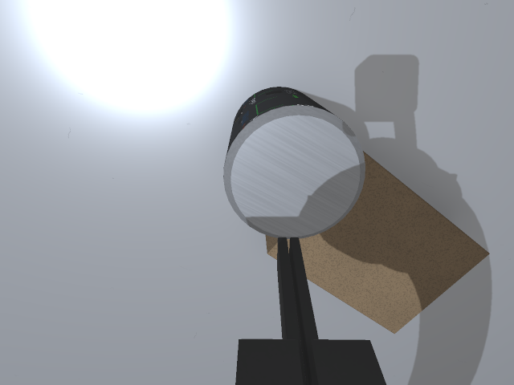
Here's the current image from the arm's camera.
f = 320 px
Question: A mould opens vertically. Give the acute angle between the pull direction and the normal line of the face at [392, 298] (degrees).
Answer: 0

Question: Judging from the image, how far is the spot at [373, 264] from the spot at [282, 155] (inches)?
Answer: 5.7

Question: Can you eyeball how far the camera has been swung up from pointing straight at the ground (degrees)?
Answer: 23

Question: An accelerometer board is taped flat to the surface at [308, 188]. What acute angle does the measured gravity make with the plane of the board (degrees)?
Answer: 90

